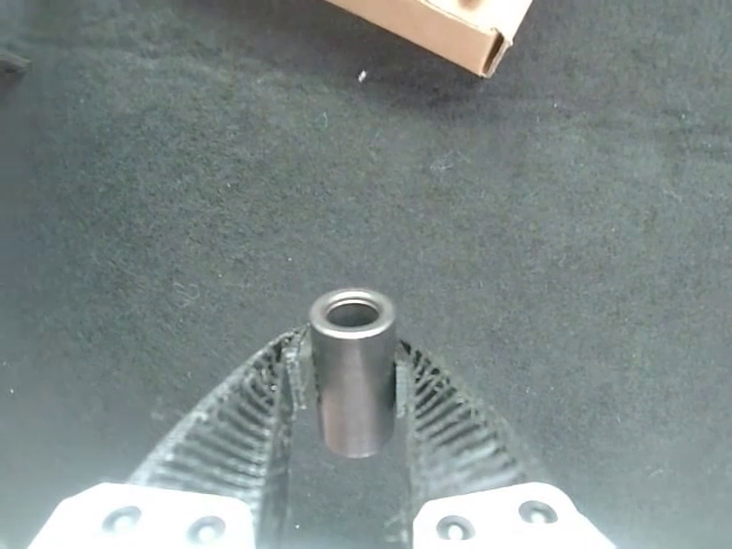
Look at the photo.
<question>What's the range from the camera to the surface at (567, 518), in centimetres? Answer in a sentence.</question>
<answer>Along the camera's viewing axis, the surface at (567, 518) is 7.5 centimetres out.</answer>
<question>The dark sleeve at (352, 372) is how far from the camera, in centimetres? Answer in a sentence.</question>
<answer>The dark sleeve at (352, 372) sits 11.6 centimetres from the camera.</answer>
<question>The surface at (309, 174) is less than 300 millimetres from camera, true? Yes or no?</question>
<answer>yes</answer>
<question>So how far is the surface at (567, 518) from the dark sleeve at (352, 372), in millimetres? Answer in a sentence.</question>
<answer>Between the surface at (567, 518) and the dark sleeve at (352, 372), the distance is 53 millimetres.</answer>
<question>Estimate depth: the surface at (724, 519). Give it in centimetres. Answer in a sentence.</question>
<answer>The distance between the lens and the surface at (724, 519) is 19.4 centimetres.</answer>
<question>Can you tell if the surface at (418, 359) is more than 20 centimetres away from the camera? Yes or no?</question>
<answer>no</answer>
